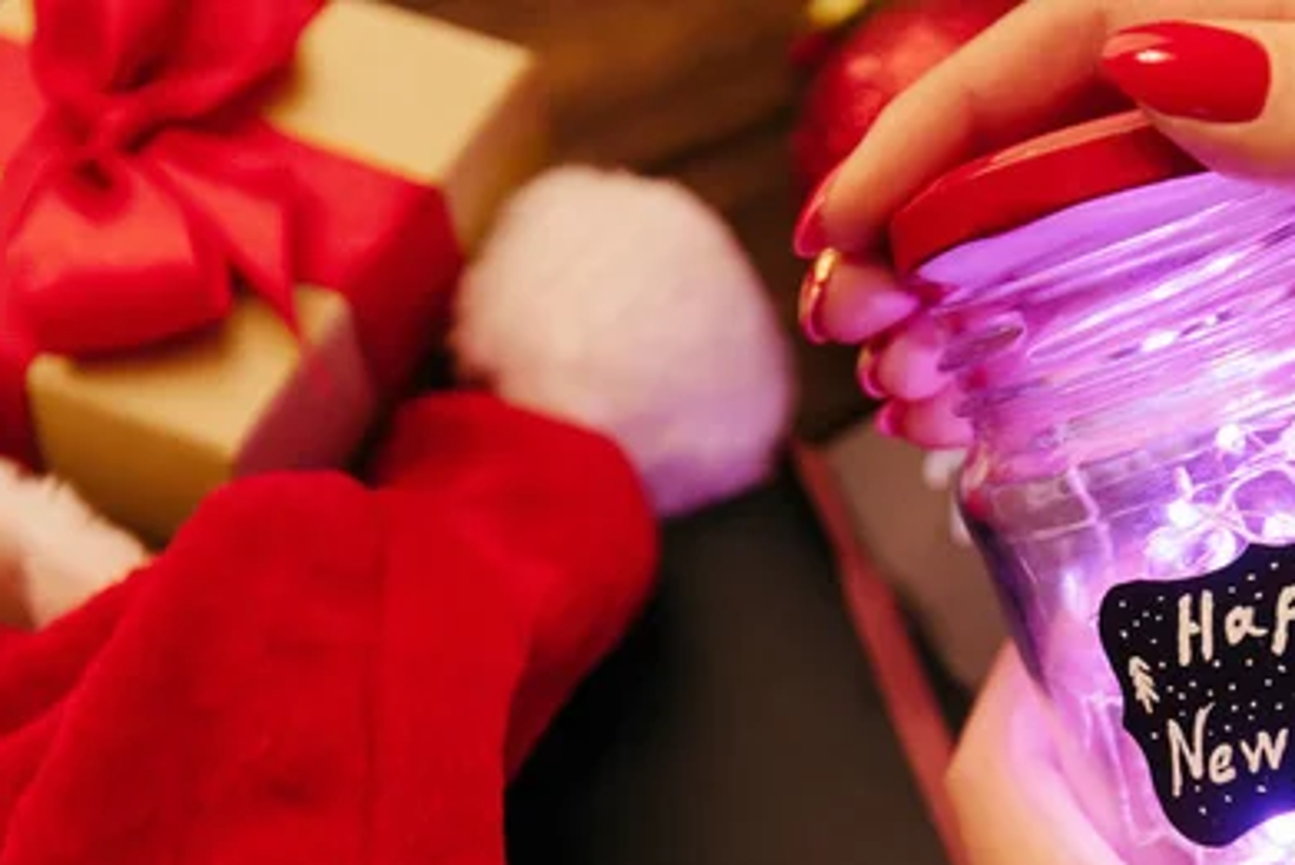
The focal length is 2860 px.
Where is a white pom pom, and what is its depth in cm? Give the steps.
Position in the image: (630, 329)
Edges: (501, 213), (773, 459)
Size in the image = √((773 - 501)² + (459 - 213)²) = 367 px
Physical size ≈ 6.6 cm
Depth = focal length · physical size / size in the image = 2860 · 6.6 / 367 = 51.4 cm
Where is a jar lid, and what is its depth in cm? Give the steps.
Position in the image: (1035, 183)
Edges: (889, 236), (1170, 140)
Size in the image = √((1170 - 889)² + (236 - 140)²) = 297 px
Physical size ≈ 4.0 cm
Depth = focal length · physical size / size in the image = 2860 · 4.0 / 297 = 38.5 cm
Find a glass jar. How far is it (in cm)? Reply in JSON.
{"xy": [1256, 528], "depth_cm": 41.8}
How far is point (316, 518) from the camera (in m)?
0.454
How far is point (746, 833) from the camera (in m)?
0.508
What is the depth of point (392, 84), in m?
0.506
